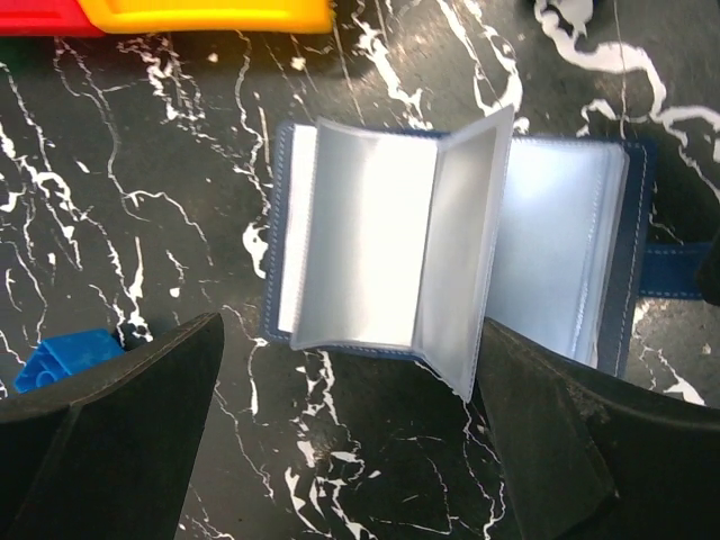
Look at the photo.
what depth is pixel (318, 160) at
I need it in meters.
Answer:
0.196 m
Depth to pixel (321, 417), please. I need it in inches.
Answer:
8.7 in
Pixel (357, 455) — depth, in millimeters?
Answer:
216 mm
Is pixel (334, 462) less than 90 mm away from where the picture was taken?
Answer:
No
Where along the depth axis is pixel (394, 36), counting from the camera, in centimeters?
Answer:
20.2 cm
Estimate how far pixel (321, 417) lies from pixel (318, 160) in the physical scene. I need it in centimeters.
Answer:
12.5 cm
